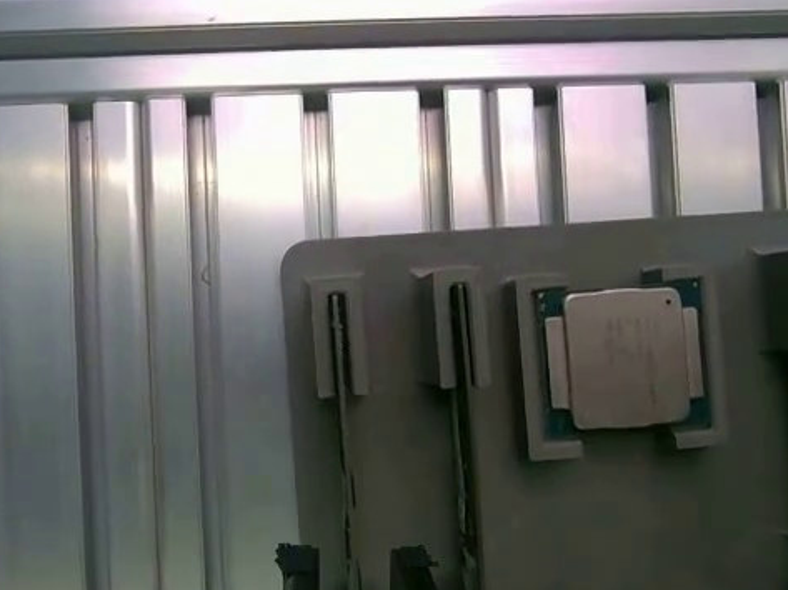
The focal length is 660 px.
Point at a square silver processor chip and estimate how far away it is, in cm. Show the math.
Pixel: (620, 357)
Opposite edges: (622, 290), (632, 427)
Apparent size = √((632 - 622)² + (427 - 290)²) = 137 px
Physical size ≈ 4.2 cm
Depth = focal length × physical size / apparent size = 660 × 4.2 / 137 = 20.2 cm
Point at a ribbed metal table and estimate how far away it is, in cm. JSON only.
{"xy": [9, 384], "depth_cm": 21.7}
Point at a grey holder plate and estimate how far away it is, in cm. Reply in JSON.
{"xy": [400, 315], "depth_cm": 21.5}
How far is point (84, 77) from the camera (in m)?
0.22
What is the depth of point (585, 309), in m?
0.20
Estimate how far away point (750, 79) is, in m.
0.23
